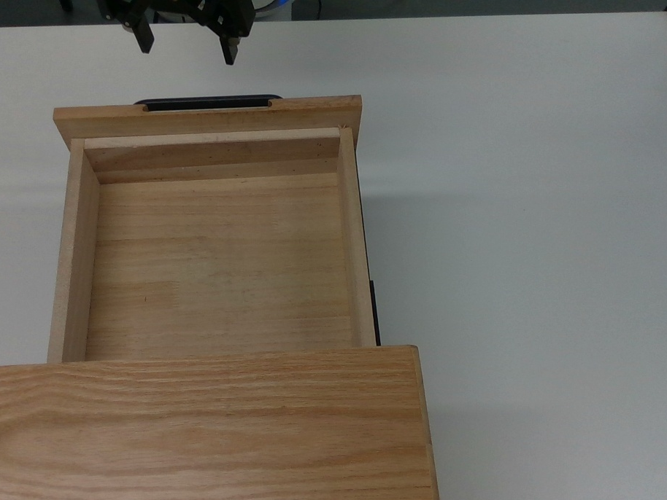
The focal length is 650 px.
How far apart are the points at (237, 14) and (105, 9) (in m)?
0.14
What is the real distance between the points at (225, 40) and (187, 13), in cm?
4.8
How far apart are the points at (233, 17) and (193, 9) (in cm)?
3.8
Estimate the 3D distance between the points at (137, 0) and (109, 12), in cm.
4.6
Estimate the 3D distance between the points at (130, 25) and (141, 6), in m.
0.04
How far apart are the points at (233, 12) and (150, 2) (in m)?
0.08
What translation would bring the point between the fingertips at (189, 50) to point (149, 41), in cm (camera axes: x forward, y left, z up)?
0.3, 4.3, 1.1
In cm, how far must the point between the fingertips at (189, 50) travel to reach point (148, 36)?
4.5
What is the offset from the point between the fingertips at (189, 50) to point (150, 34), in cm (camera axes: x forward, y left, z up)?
0.3, 4.1, 1.8
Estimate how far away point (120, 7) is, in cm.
64.4
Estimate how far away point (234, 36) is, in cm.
64.9
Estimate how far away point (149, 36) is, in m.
0.68
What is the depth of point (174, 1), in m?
0.59
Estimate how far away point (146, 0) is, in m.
0.60
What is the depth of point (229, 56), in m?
0.66
